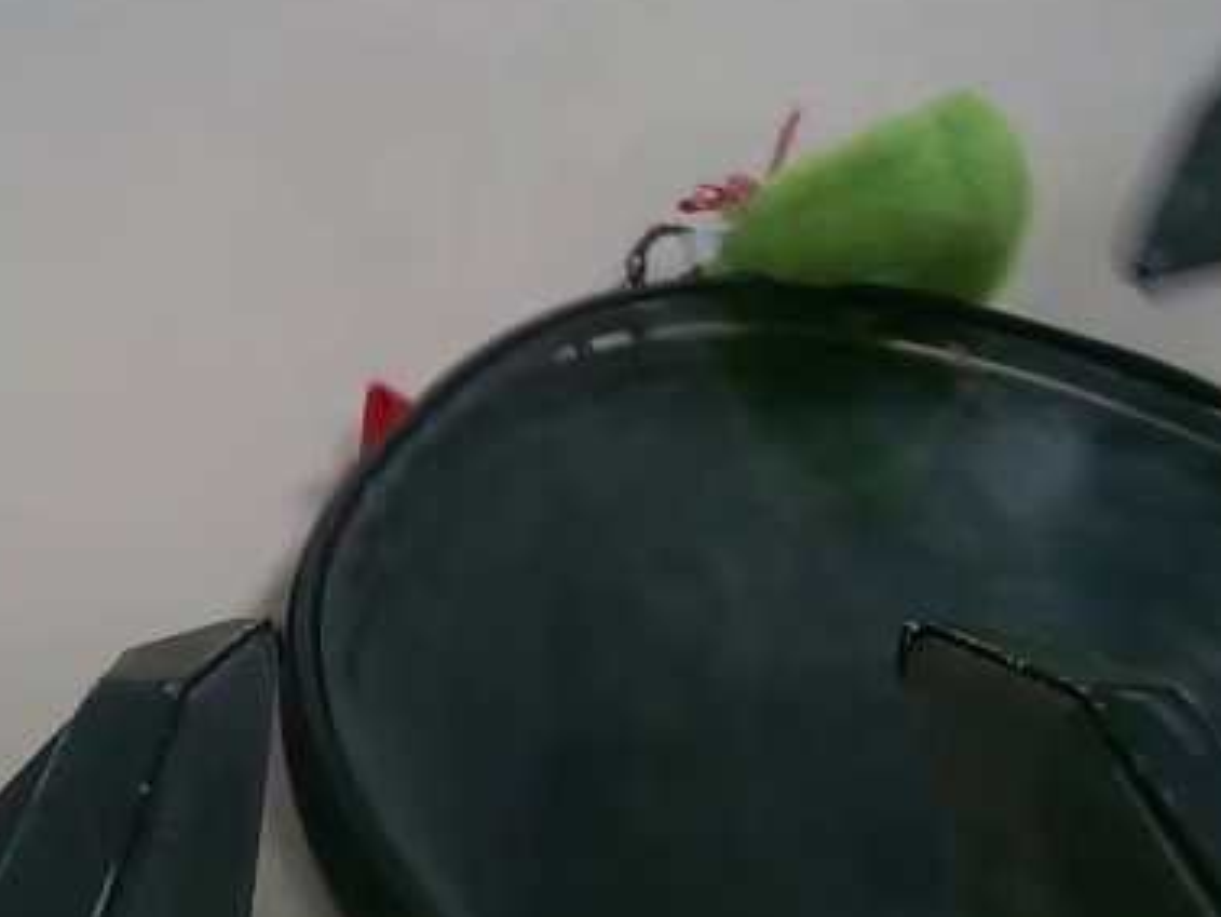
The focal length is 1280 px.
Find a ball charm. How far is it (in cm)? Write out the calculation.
Position in the image: (876, 196)
Edges: (768, 176), (1032, 204)
Size in the image = sqrt((1032 - 768)^2 + (204 - 176)^2) = 265 px
Actual size ≈ 5.2 cm
Distance from the camera = focal length * actual size / size in the image = 1280 * 5.2 / 265 = 25.1 cm
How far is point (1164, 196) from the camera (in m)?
0.145
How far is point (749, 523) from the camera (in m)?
0.217
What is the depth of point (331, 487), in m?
0.231
